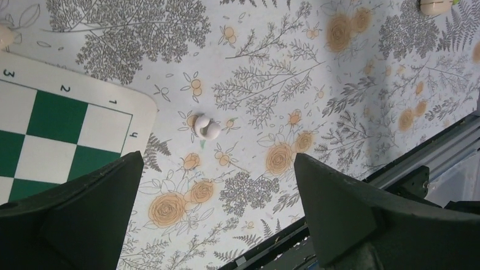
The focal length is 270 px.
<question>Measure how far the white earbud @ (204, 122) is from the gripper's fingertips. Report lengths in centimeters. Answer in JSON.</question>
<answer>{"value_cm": 11.9}</answer>
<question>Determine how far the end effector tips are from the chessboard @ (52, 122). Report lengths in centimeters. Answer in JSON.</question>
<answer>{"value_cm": 15.0}</answer>
